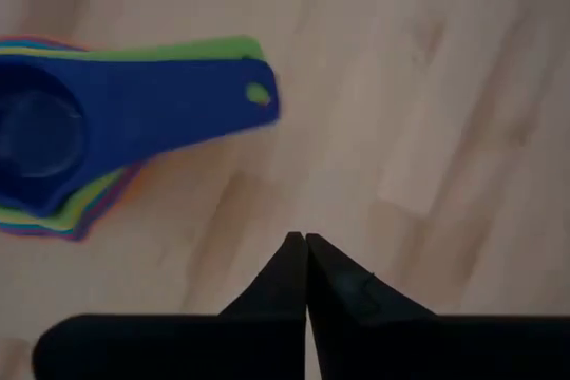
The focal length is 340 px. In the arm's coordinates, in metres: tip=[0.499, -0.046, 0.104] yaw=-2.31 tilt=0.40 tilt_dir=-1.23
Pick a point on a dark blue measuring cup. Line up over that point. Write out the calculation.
Dark blue measuring cup: at (49, 120)
Going straight down, the gripper lands at: (261, 223)
Gap right in the picture ~ -0.095 m
Gap up in the picture ~ 0.048 m
Picture right, in the arm's axes = (cos(yaw), sin(yaw)) = (cos(-2.31), sin(-2.31)) = (-0.674, -0.739)
Picture up, in the arm's axes = (-sin(yaw), cos(yaw)) = (0.739, -0.674)
Move = gap right * picture right + gap up * picture up = -0.095 * (-0.674, -0.739) + 0.048 * (0.739, -0.674) = (0.100, 0.038) m
Goal = tip + move = (0.499, -0.046) + (0.100, 0.038) = (0.599, -0.008) m
Distance to move = sqrt(0.100**2 + 0.038**2) = 0.107 m
Lined up before the move (within 0.02 m)? 0.107 >= 0.02, so no
